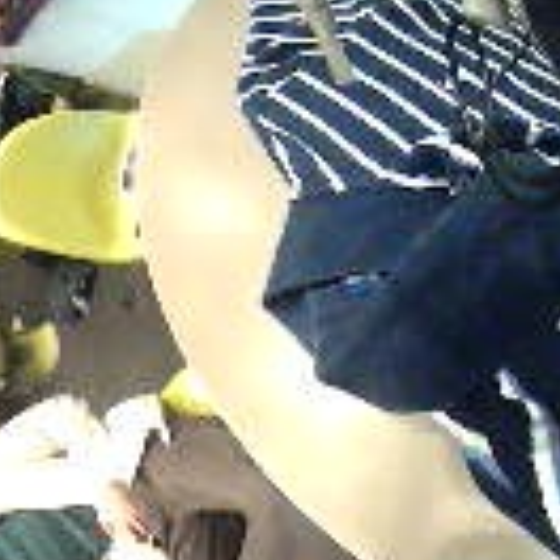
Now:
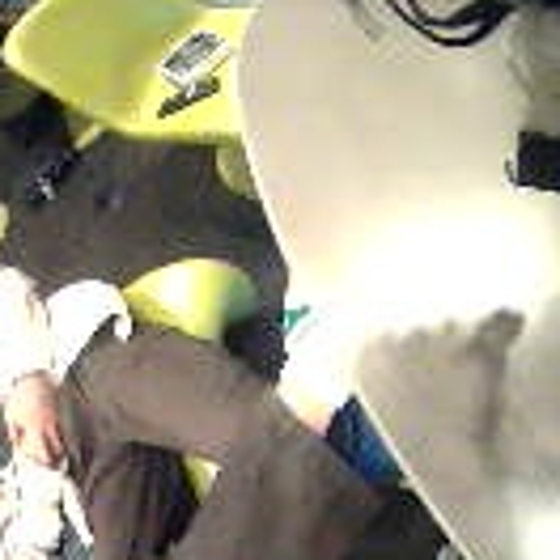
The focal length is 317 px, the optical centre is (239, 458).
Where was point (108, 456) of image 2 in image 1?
[181, 526]
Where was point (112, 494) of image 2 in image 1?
[190, 555]
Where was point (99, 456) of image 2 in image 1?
[175, 528]
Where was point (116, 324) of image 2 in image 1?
[160, 434]
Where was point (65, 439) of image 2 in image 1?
[146, 523]
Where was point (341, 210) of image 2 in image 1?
[230, 366]
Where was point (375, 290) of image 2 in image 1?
[262, 415]
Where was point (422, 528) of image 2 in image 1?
hidden
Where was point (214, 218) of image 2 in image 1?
hidden
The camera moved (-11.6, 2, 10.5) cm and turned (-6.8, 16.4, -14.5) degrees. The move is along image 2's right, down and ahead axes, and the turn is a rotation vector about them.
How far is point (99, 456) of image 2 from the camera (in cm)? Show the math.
In image 1: (175, 528)
Lens distortion: too large to triangulate
Depth: about 51.5 cm
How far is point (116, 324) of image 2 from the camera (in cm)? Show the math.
In image 1: (160, 434)
Lens distortion: too large to triangulate
Depth: about 46.2 cm
